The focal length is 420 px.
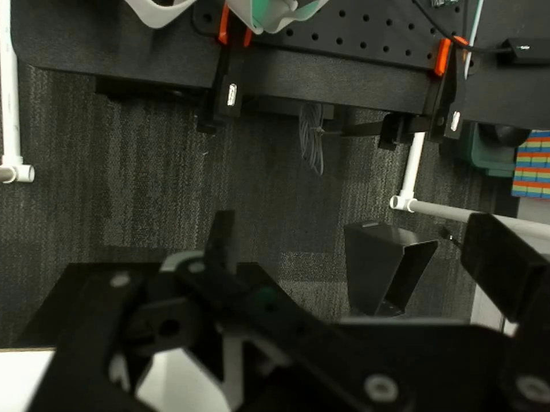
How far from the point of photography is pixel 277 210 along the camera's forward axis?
1221 millimetres

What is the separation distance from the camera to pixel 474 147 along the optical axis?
1.183 m

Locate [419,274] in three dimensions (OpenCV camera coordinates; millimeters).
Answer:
(383, 184, 1122)

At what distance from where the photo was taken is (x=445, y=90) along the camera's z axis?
0.437 metres

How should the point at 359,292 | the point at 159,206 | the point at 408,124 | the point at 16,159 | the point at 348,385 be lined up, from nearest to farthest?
the point at 348,385 < the point at 408,124 < the point at 16,159 < the point at 159,206 < the point at 359,292

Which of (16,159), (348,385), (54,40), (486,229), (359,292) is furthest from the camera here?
(359,292)

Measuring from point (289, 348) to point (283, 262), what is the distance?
1.179m

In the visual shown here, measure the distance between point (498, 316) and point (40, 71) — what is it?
156.1cm

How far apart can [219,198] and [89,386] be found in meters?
1.099

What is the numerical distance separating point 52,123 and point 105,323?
108.4 cm

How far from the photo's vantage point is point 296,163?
3.998ft

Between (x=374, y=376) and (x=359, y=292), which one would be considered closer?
(x=374, y=376)

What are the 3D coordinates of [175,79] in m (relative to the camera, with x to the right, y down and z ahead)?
(-0.091, -0.116, 0.385)

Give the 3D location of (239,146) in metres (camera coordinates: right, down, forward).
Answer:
(-0.098, -0.166, 1.163)

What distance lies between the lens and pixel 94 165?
1062mm

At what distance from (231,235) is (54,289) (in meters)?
0.885

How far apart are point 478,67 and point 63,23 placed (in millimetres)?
417

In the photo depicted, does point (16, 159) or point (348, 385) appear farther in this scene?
point (16, 159)

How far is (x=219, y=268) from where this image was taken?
115 mm

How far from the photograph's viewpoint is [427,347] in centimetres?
8.8

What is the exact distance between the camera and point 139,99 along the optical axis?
106.9 cm

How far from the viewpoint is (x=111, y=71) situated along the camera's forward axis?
37.0 cm

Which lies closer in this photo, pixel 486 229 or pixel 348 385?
pixel 348 385
